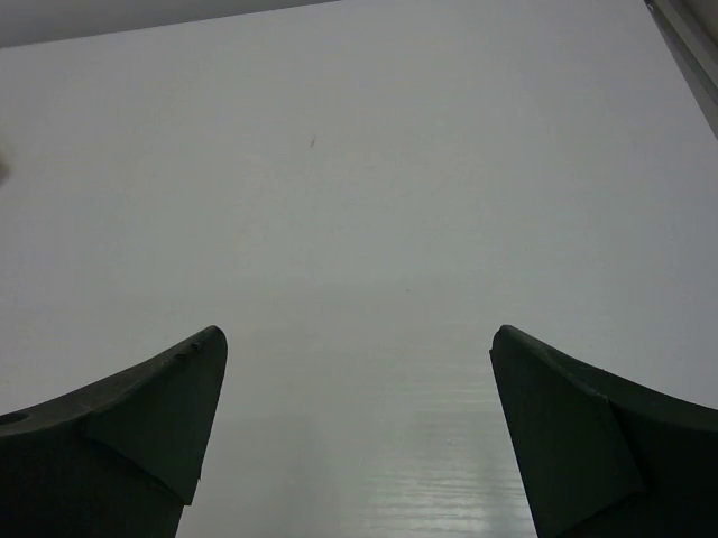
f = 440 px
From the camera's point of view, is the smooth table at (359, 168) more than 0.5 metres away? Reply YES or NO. NO
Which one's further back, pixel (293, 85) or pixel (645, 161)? pixel (293, 85)
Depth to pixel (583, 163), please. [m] 0.286 metres
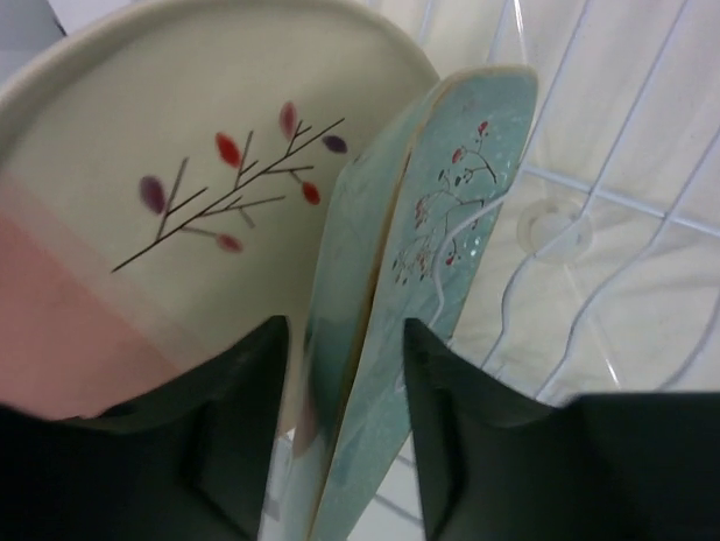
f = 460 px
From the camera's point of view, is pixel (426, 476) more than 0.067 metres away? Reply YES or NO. YES
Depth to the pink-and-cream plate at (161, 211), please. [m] 0.135 metres
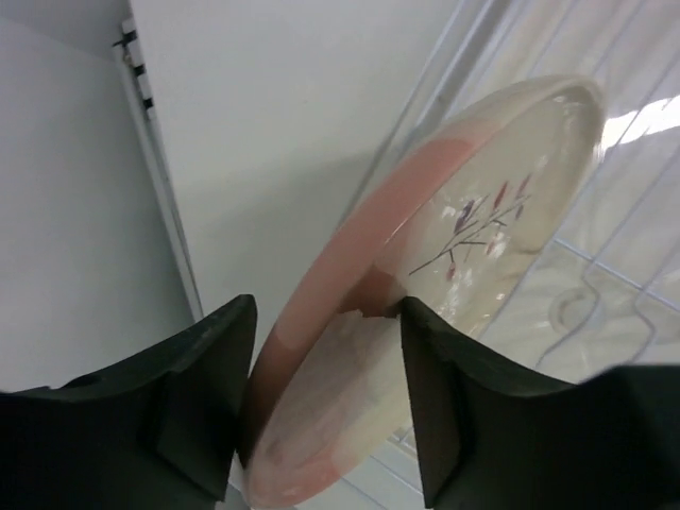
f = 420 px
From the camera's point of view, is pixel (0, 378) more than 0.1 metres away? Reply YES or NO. YES
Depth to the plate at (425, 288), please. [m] 0.143 metres
